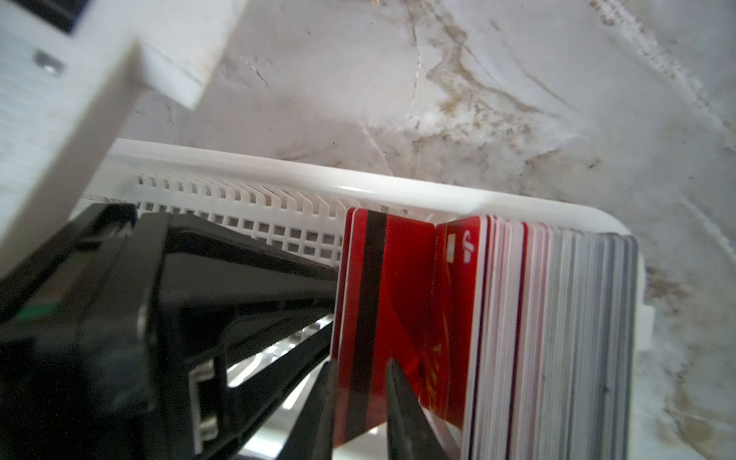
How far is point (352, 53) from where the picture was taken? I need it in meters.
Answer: 0.148 meters.
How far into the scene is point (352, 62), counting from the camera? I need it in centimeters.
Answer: 14.8 centimeters.
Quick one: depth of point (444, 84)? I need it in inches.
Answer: 5.5 inches.
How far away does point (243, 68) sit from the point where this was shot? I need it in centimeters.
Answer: 15.7 centimeters.
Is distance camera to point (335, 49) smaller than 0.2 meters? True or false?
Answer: True.
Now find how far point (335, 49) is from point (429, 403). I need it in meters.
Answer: 0.170 meters.
